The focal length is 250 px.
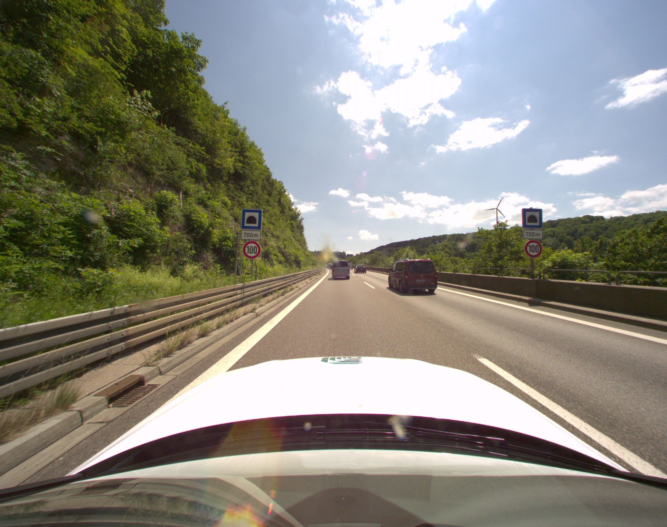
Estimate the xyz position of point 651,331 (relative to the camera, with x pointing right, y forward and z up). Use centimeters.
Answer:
(664, 528, -145)

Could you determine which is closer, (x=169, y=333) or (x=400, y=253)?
(x=169, y=333)

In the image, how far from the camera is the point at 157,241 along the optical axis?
8.43 metres

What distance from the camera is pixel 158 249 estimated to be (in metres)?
8.58

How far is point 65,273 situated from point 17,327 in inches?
196

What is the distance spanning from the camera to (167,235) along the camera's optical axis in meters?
8.97

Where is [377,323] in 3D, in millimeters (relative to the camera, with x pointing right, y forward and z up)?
(1048, 6588, -1587)

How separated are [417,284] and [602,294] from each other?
6196mm

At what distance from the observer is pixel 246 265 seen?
611 inches

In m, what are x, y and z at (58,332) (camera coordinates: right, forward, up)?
(-3.21, 2.87, -0.80)

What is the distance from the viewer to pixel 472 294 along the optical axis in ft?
39.2

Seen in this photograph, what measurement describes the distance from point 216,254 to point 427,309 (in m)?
10.6

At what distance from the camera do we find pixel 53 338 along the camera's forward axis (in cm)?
277

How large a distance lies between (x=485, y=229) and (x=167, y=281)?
25294 mm

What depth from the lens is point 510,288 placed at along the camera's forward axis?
11241 millimetres

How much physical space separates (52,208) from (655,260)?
2131 centimetres

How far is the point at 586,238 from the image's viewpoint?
19119 millimetres

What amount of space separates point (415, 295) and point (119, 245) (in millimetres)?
11250

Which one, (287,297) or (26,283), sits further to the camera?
(287,297)

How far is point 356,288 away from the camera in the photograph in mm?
15650

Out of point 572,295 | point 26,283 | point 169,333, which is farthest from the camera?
point 572,295

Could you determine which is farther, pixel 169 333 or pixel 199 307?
pixel 199 307

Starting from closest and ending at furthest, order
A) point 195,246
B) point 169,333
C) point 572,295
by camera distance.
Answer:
point 169,333 < point 572,295 < point 195,246
